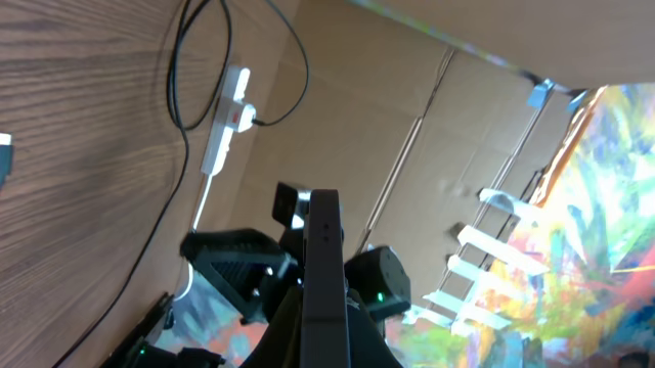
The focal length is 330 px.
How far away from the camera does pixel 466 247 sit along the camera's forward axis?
1.089 metres

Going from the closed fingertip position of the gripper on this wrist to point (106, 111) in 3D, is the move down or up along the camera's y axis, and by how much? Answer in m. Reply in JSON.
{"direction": "up", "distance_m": 0.101}

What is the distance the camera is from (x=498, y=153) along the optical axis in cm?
100.5

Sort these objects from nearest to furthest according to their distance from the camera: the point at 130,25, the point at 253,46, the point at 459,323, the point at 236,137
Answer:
the point at 130,25
the point at 253,46
the point at 236,137
the point at 459,323

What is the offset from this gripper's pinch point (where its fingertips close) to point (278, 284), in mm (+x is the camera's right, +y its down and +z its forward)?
(-43, 55, 199)

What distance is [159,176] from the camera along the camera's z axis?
0.461 metres

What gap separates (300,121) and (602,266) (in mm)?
1111

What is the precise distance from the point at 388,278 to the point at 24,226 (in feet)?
1.029

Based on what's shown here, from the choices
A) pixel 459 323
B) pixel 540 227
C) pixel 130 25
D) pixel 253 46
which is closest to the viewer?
pixel 130 25

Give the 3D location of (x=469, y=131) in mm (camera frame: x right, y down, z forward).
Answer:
(422, -159, 991)

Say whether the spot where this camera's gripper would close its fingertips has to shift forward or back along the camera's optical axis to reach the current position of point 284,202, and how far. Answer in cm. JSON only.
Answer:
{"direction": "forward", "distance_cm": 23.9}

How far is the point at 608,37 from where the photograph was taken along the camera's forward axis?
1.948ft

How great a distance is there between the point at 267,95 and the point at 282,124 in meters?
0.099

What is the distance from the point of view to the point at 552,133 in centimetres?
98.3

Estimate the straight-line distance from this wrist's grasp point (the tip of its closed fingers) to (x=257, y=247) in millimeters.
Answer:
203

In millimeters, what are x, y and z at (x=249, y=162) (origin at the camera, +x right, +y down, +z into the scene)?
(-244, -70, 1030)

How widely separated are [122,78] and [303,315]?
0.332 m

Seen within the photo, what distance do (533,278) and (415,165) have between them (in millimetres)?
583

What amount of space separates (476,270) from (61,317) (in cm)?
110.1

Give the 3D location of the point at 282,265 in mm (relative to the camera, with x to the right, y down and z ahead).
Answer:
(-40, 71, 292)

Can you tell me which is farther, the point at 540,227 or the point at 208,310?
the point at 208,310

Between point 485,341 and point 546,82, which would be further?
point 485,341

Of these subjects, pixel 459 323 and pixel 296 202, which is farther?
pixel 459 323

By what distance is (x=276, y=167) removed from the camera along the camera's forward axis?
3.395 ft

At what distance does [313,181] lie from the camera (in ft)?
3.431

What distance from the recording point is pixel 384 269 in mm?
331

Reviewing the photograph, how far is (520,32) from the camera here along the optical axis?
71.4 centimetres
